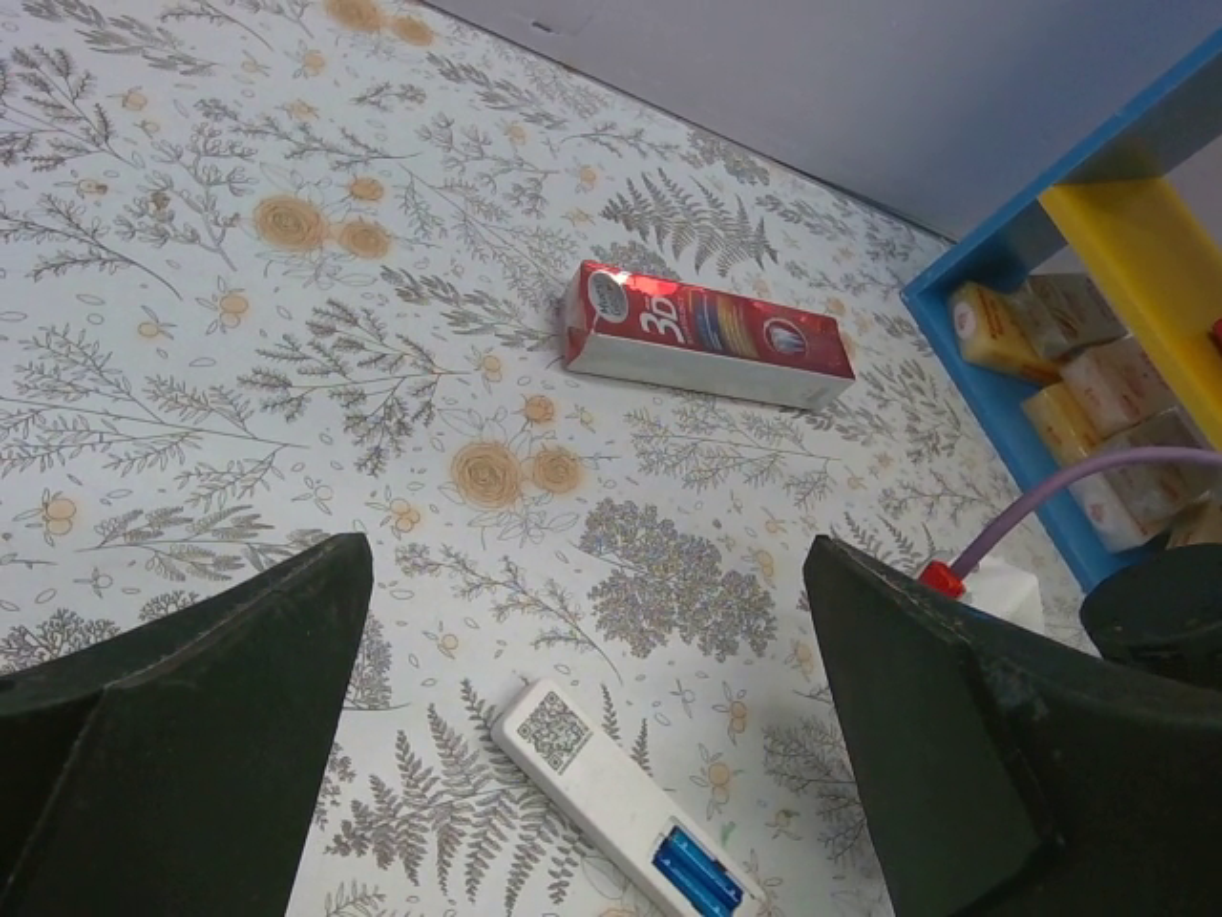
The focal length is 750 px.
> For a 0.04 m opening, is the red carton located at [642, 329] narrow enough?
Nope
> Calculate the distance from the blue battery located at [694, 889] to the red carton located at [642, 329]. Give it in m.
Roughly 0.295 m
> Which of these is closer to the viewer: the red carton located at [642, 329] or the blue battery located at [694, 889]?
The blue battery
